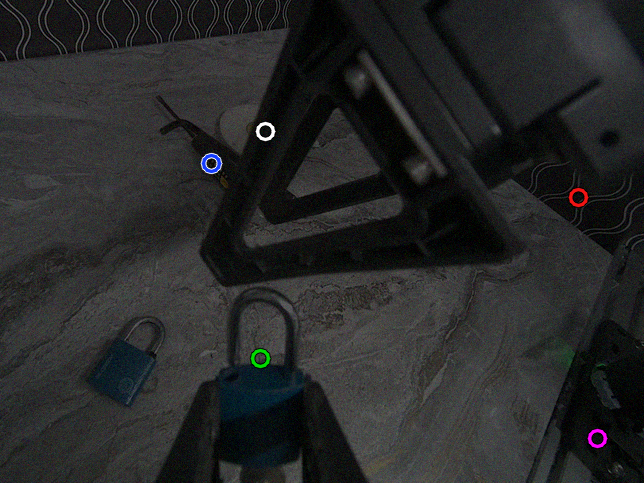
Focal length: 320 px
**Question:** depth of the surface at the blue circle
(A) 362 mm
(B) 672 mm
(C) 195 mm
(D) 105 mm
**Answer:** (A) 362 mm

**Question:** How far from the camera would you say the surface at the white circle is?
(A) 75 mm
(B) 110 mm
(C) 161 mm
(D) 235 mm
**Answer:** (A) 75 mm

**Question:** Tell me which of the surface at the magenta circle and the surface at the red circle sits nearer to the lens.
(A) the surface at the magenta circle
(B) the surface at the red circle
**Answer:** (A) the surface at the magenta circle

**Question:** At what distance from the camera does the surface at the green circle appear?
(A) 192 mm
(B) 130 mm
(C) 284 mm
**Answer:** (C) 284 mm

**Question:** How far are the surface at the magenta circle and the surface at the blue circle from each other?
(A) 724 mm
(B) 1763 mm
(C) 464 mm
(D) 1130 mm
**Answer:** (C) 464 mm

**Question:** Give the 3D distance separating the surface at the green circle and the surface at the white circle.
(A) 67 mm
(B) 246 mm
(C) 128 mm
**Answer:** (B) 246 mm

